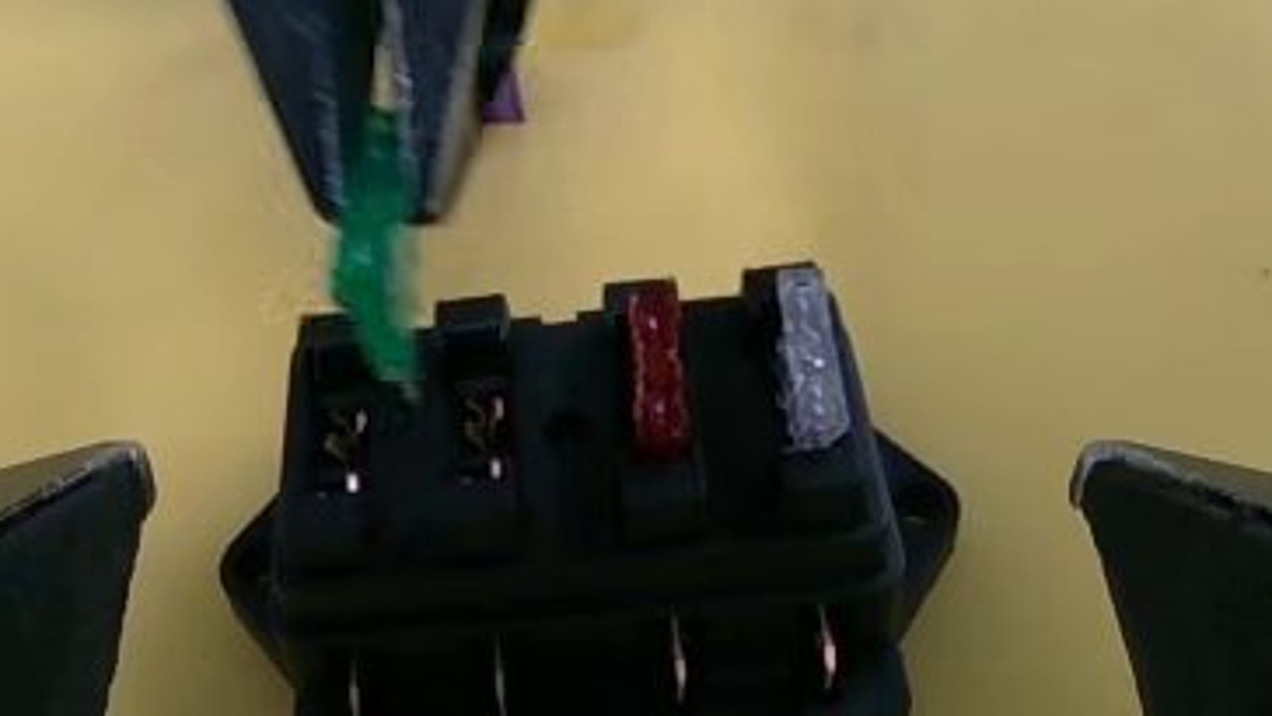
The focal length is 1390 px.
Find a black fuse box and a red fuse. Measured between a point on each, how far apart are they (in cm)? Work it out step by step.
Black fuse box: pixel (634, 546), depth ≈ 12.8 cm
Red fuse: pixel (658, 312), depth ≈ 13.6 cm
Offset in the image plane ≈ 2.2 cm
Depth offset = 13.6 - 12.8 = 0.8 cm
Total distance = √(offset in the image plane² + depth offset²) = √(2.2² + 0.8²) = 2.3 cm
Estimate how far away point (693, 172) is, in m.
0.200
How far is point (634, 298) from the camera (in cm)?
13.8
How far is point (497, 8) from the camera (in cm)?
10.2
